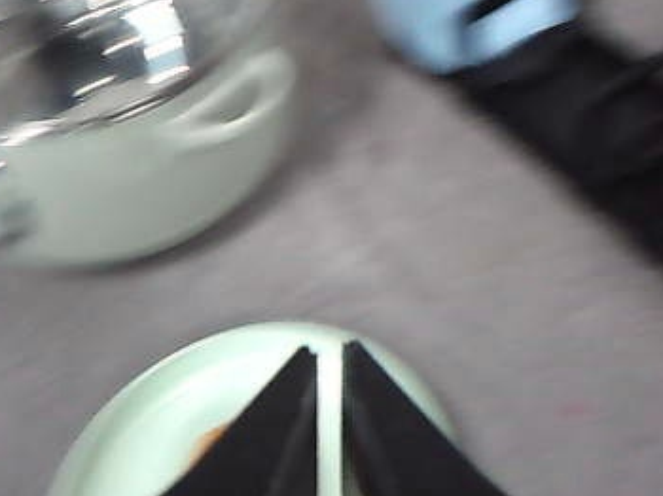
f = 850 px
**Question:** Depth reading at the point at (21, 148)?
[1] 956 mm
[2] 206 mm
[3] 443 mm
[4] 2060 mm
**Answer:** [3] 443 mm

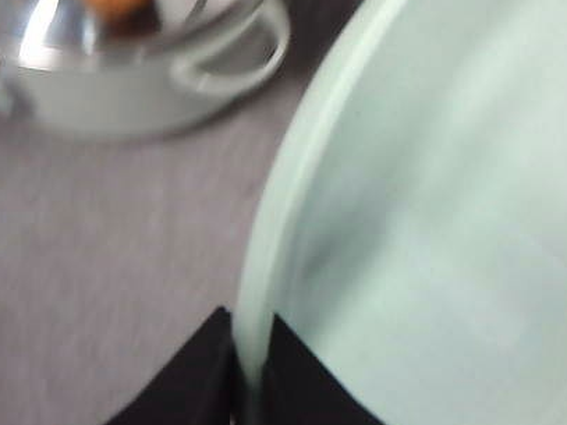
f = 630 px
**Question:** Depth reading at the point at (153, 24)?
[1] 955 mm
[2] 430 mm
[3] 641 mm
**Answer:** [2] 430 mm

